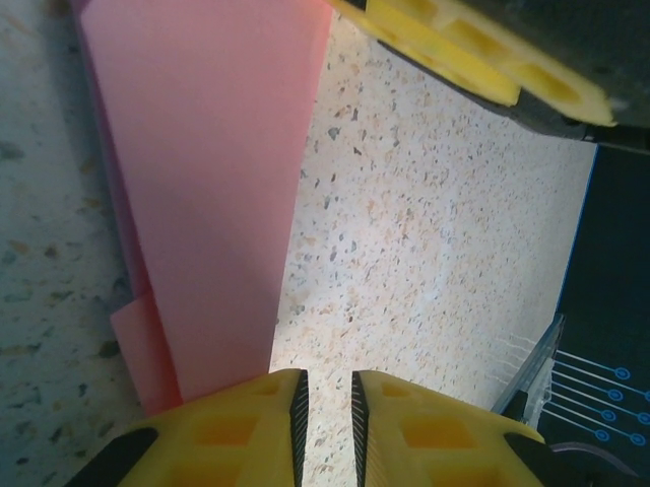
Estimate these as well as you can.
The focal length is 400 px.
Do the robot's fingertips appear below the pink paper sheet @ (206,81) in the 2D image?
yes

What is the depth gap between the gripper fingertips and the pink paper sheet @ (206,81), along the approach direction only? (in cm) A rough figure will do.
1 cm

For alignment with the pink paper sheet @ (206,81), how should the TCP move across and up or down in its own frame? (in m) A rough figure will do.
left 0.02 m, up 0.07 m

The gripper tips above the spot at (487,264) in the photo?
no

